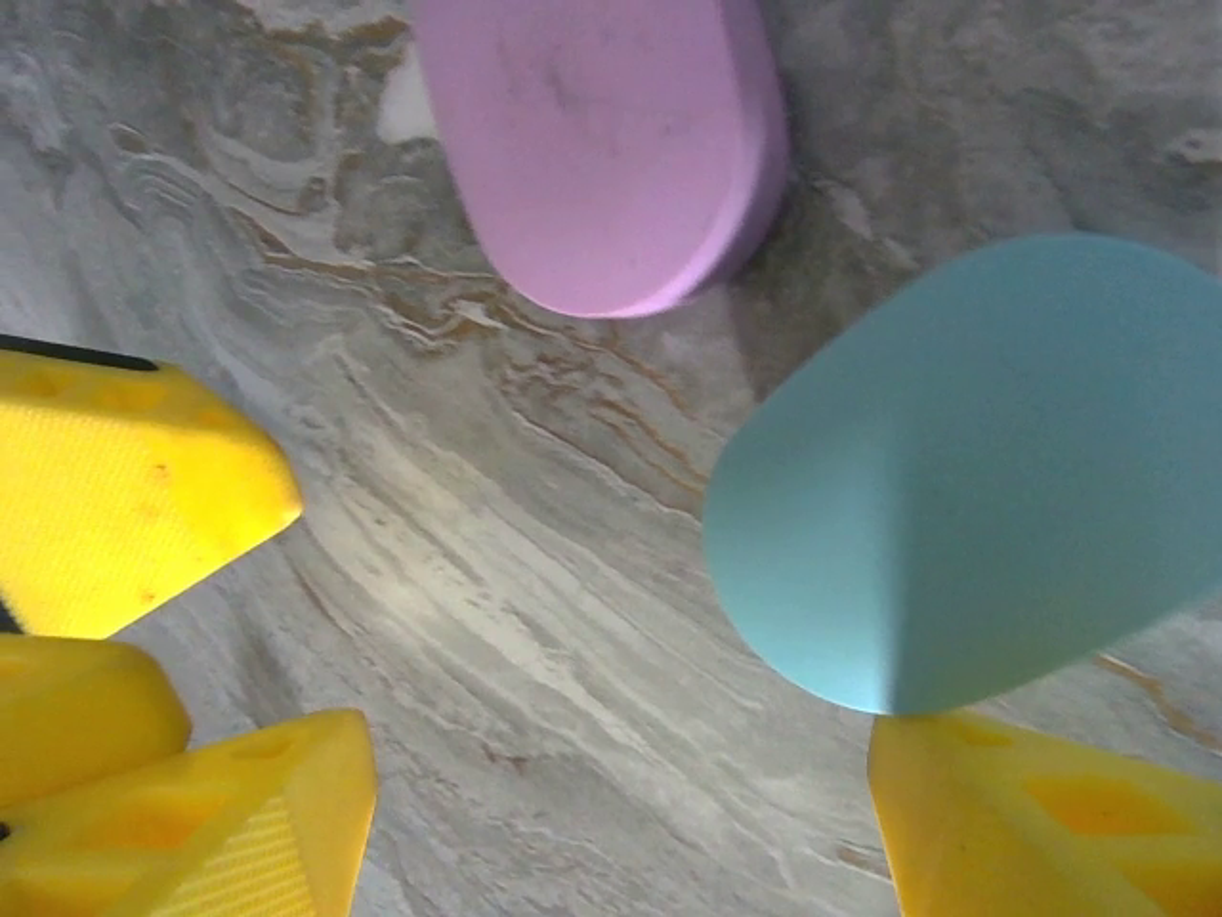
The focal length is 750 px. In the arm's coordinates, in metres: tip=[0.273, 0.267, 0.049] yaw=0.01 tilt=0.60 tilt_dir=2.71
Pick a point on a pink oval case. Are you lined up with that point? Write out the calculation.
Pink oval case: at (617, 148)
Where the gripper would land if lowered straight down: (728, 641)
Gap right in the picture ~ -0.001 m
Gap up in the picture ~ 0.071 m
Picture right, in the arm's axes = (cos(yaw), sin(yaw)) = (cos(0.01), sin(0.01)) = (1.000, 0.010)
Picture up, in the arm's axes = (-sin(yaw), cos(yaw)) = (-0.010, 1.000)
Move = gap right * picture right + gap up * picture up = -0.001 * (1.000, 0.010) + 0.071 * (-0.010, 1.000) = (-0.002, 0.071) m
Goal = tip + move = (0.273, 0.267) + (-0.002, 0.071) = (0.271, 0.338) m
Length of the move = sqrt((-0.002)**2 + 0.071**2) = 0.071 m
Lined up (within 0.02 m)? 0.071 >= 0.02, so no
